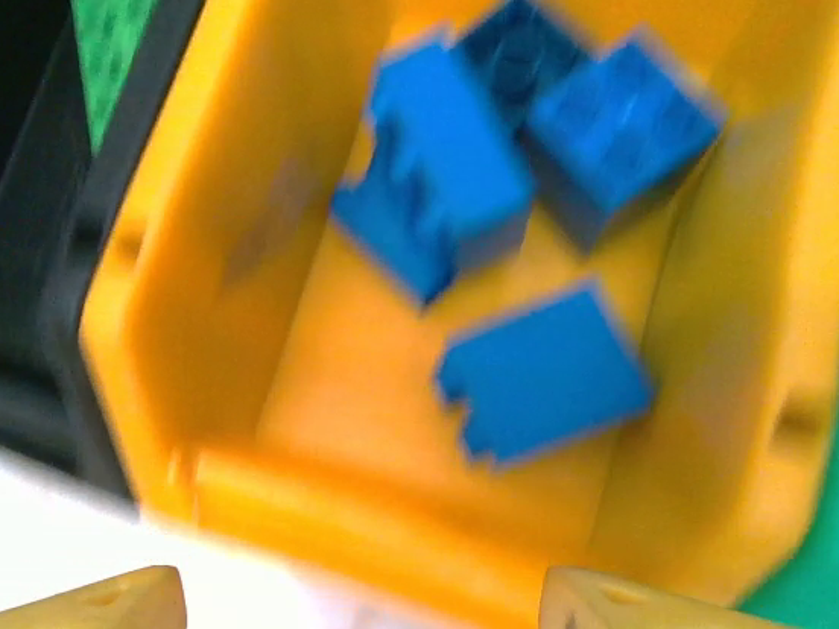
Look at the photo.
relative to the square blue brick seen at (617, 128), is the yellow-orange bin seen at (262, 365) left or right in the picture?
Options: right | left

left

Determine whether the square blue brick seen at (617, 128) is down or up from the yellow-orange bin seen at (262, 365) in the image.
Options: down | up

up

